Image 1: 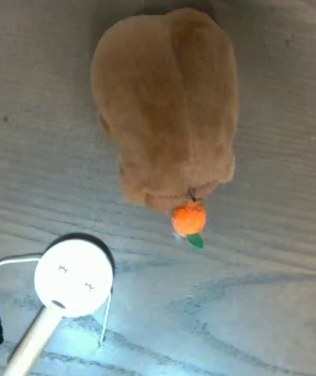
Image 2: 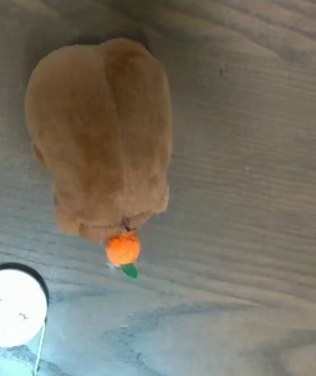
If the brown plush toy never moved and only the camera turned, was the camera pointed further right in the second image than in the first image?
Yes
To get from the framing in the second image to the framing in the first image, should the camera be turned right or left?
Left
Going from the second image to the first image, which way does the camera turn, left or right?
Left
